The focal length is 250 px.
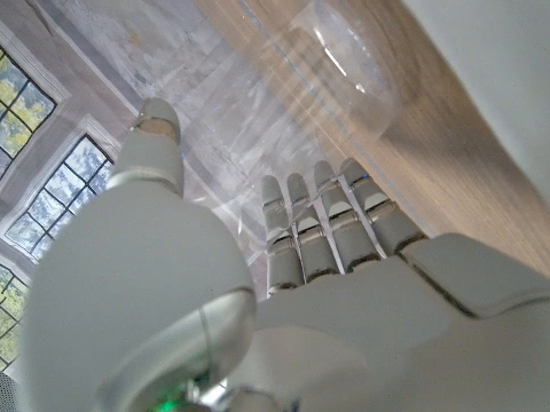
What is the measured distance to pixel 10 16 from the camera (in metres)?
0.469

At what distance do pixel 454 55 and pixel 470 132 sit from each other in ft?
0.167

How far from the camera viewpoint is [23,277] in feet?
1.869

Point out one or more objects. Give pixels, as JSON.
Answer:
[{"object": "bottle", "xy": [344, 52]}]

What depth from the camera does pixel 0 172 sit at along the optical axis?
0.520 meters

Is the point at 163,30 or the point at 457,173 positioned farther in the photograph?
the point at 163,30

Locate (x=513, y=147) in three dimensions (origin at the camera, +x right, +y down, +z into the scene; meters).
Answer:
(0.064, -0.014, 0.066)

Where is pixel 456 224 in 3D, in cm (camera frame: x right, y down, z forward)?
(13.6, 1.3, 18.4)

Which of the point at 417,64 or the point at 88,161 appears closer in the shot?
the point at 417,64

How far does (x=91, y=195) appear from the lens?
1.692ft

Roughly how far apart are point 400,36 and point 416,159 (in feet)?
0.281

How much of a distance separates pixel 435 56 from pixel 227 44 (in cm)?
47.2

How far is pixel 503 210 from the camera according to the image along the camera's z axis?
11.8 cm

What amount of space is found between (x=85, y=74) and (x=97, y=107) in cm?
5.3

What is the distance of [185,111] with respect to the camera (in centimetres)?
49.4

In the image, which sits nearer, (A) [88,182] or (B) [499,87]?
(B) [499,87]

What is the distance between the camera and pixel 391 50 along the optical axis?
10.7 centimetres

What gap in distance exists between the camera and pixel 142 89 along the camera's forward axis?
0.488 m
